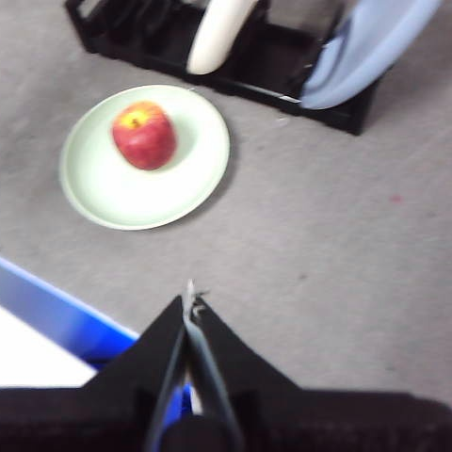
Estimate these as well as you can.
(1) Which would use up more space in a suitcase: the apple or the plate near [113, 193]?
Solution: the plate
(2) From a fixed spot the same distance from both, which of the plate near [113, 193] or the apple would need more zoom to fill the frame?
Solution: the apple
